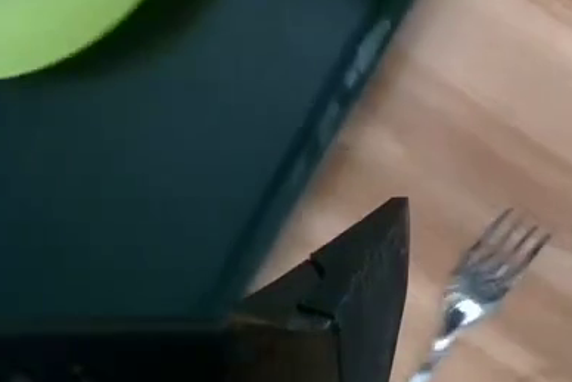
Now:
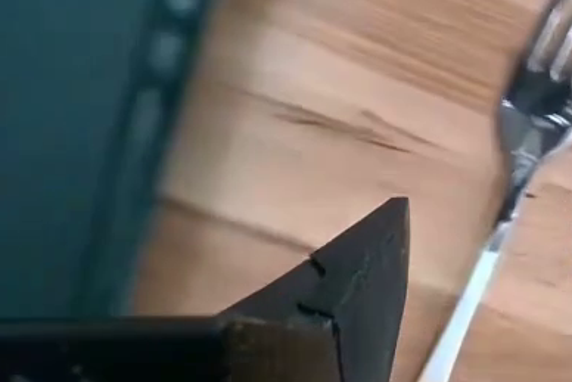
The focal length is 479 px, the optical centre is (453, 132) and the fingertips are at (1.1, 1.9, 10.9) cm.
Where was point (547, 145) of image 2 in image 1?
[473, 312]
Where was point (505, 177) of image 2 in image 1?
[443, 326]
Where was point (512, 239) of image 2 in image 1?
[442, 365]
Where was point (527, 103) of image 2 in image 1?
[465, 283]
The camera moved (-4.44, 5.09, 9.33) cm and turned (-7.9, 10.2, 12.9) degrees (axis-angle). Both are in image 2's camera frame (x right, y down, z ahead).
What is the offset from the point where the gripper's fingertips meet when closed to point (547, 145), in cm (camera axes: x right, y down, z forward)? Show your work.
Same point in image 1: (473, 312)
Lens distortion: small
Without the rotation = (473, 312) rotated by (7.9, -10.2, -12.9) degrees = (420, 241)
Parallax in x = 420 - 547 = -127 px
Pixels from centre = 420 - 453 = -33 px
Depth = (focal length * move right - pixels from centre * move ahead) / parallax = (479 * (-4.44) - (-33) * 9.33) / (-127) = (-2126.76 - (-307.89)) / (-127) = -1818.87 / (-127) = 14.3 cm
Right of the camera = (x - centre x) * depth / focal length = (547 - 453) * 14.3 / 479 = 2.8 cm
Down from the camera = (y - centre y) * depth / focal length = (145 - 132) * 14.3 / 479 = 0.4 cm
From the fingertips = (right, down, depth) - fingertips = (2.8, 0.4, 14.3) - (1.1, 1.9, 10.9) = (1.7, -1.5, 3.4) cm
Between the fingers? no
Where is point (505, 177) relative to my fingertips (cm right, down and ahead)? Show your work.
Same point in image 1: (443, 326)
Lens distortion: small
Without the rotation = (443, 326) rotated by (7.9, -10.2, -12.9) degrees = (395, 262)
Parallax in x = 395 - 505 = -110 px
Pixels from centre = 395 - 453 = -58 px
Depth = (focal length * move right - pixels from centre * move ahead) / parallax = (479 * (-4.44) - (-58) * 9.33) / (-110) = (-2126.76 - (-541.14)) / (-110) = -1585.62 / (-110) = 14.4 cm
Right of the camera = (x - centre x) * depth / focal length = (505 - 453) * 14.4 / 479 = 1.6 cm
Down from the camera = (y - centre y) * depth / focal length = (177 - 132) * 14.4 / 479 = 1.4 cm
From the fingertips = (right, down, depth) - fingertips = (1.6, 1.4, 14.4) - (1.1, 1.9, 10.9) = (0.5, -0.5, 3.5) cm
Between the fingers? no
